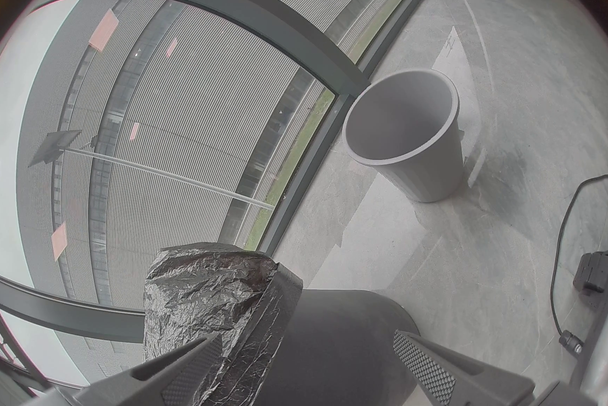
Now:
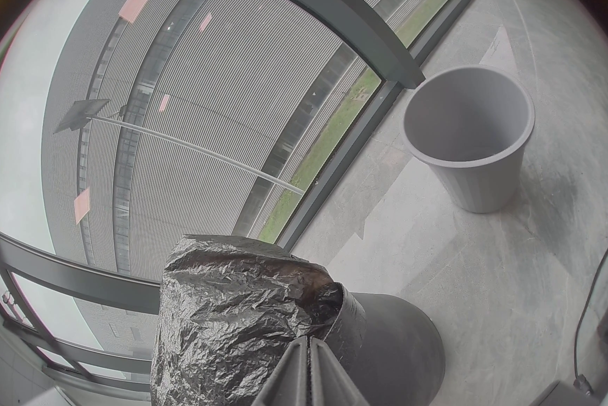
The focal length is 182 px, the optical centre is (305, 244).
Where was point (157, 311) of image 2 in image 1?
[144, 339]
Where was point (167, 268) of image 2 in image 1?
[148, 278]
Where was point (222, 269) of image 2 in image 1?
[190, 269]
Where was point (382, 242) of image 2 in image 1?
[349, 244]
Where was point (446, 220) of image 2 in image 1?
[402, 214]
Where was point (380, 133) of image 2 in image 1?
[338, 145]
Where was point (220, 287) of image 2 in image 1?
[187, 281]
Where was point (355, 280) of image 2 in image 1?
[328, 281]
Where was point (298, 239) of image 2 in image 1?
[274, 253]
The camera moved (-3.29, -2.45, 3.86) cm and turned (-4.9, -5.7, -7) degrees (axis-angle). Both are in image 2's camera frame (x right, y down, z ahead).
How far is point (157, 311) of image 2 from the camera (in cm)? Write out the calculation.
In image 1: (144, 339)
Lens distortion: too large to triangulate
Estimated depth ≈ 74.8 cm
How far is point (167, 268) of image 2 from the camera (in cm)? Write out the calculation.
In image 1: (148, 278)
Lens distortion: too large to triangulate
Estimated depth ≈ 14.6 cm
